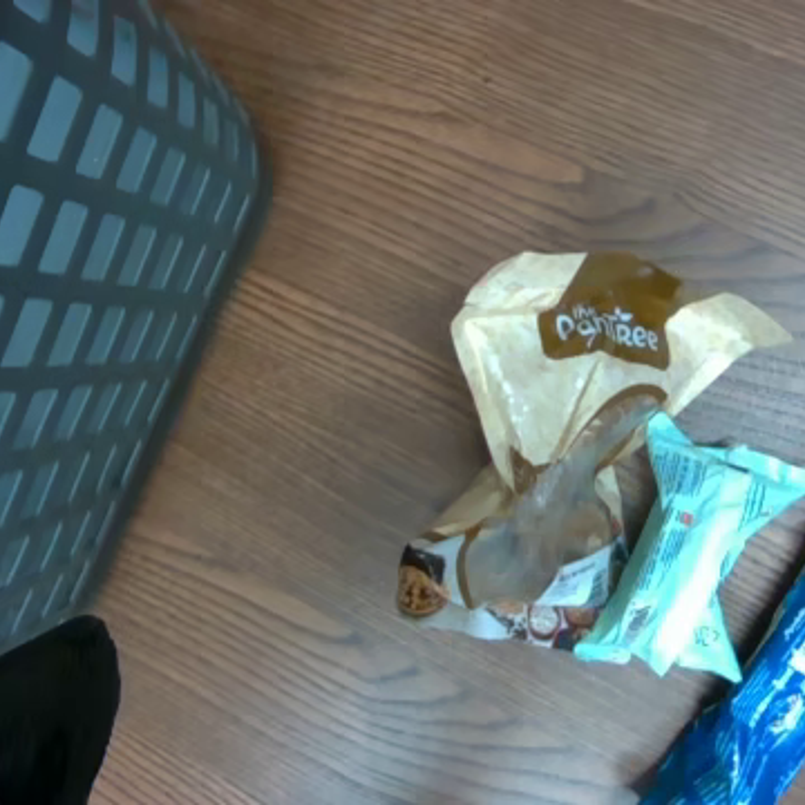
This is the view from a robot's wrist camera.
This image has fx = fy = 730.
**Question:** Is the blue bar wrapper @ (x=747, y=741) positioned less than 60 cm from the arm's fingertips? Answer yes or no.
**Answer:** Yes

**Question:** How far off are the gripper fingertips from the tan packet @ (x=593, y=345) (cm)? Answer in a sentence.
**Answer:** The tan packet @ (x=593, y=345) lies roughly 23.0 cm from the fingertips.

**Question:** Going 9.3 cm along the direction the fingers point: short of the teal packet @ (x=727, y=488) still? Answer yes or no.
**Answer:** Yes

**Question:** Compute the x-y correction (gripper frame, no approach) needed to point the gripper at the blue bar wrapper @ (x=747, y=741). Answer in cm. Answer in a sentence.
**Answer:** The in-plane displacement from the gripper axis to the blue bar wrapper @ (x=747, y=741) amounts to 12.2 cm to the right and 21.9 cm down.

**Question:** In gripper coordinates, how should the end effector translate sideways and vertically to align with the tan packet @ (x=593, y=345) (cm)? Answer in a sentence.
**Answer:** The in-plane displacement from the gripper axis to the tan packet @ (x=593, y=345) amounts to 4.4 cm to the right and 4.2 cm down.

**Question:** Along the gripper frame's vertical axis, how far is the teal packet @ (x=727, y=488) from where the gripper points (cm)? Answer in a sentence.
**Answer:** The up/down move of the end effector in its own frame that lines it up with the teal packet @ (x=727, y=488) is 10.8 cm down.

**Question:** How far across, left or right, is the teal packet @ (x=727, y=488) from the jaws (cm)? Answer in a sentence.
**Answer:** To be in line with the teal packet @ (x=727, y=488), the fingertips should slide 10.9 cm to the right.

